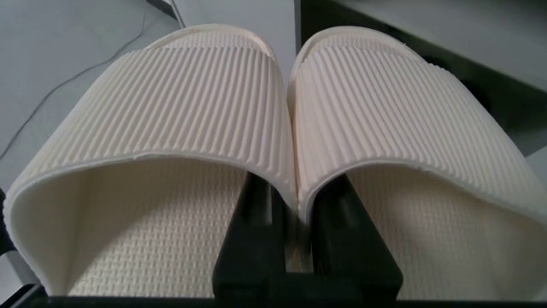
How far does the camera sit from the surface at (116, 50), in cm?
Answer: 126.4 cm
